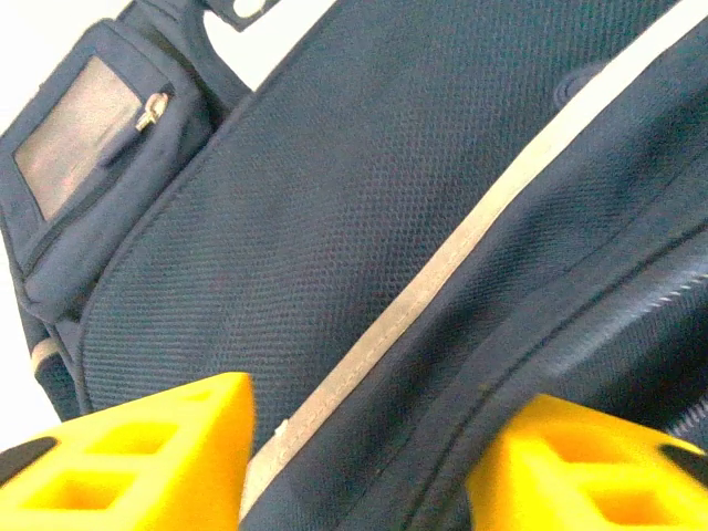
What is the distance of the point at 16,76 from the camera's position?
1.127 ft

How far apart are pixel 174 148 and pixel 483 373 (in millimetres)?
154

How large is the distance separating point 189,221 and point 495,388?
12.0 centimetres

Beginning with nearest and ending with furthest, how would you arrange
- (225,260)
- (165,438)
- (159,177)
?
1. (165,438)
2. (225,260)
3. (159,177)

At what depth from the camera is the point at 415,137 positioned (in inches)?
4.74

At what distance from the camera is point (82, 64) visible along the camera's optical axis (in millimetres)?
246

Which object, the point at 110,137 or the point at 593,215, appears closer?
the point at 593,215

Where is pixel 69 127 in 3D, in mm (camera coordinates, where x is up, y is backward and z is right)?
(74, -234, -155)

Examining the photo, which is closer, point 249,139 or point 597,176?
point 597,176

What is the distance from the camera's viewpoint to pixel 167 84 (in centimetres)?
19.3

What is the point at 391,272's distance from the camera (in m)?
0.116

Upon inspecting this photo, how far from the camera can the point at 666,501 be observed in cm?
5.4

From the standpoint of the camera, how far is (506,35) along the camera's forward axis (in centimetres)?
11.9

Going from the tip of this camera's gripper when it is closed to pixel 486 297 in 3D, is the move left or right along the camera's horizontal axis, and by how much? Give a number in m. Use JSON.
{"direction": "right", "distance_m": 0.032}

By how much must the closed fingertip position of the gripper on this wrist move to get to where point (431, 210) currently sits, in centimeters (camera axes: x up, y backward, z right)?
(4.4, -2.1, 2.0)

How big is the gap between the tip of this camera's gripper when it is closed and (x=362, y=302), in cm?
2.9

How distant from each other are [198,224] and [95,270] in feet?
0.219

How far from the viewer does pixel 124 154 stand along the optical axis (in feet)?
0.641

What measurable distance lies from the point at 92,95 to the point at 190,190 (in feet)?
0.431

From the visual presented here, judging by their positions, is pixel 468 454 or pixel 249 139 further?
pixel 249 139

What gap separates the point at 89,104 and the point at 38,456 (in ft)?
0.745

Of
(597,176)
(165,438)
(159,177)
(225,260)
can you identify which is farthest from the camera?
(159,177)

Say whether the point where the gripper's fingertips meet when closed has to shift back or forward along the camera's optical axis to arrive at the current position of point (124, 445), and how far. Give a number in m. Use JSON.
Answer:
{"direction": "back", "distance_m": 0.024}

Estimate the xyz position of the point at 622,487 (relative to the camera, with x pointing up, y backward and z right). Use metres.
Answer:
(-0.030, -0.057, 0.036)

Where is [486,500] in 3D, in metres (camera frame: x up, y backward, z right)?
(-0.042, -0.077, 0.024)

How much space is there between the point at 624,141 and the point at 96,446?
0.120 metres

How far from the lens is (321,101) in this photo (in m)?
0.143
